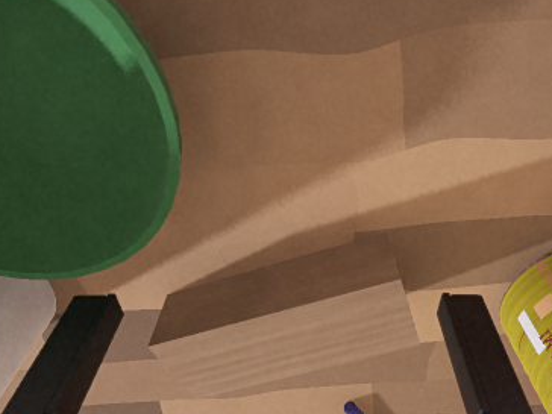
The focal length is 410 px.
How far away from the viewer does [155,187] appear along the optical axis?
0.484 feet

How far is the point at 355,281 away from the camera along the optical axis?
0.164 metres

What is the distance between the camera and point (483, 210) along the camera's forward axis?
172 mm

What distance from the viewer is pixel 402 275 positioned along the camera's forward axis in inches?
7.67

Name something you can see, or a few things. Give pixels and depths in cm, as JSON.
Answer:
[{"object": "bowl", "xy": [41, 112], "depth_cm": 15.7}, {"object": "block", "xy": [285, 319], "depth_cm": 16.9}]

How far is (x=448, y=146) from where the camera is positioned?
158mm

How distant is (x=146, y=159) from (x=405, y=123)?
0.318 ft

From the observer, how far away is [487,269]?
190mm

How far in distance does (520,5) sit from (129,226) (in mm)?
153

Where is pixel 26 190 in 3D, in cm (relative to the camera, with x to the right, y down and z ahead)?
(-9.3, -0.6, 16.5)

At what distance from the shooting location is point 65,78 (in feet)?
0.489

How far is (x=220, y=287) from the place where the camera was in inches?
7.72

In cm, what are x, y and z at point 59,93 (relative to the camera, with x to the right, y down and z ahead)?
(-7.4, -3.9, 15.2)
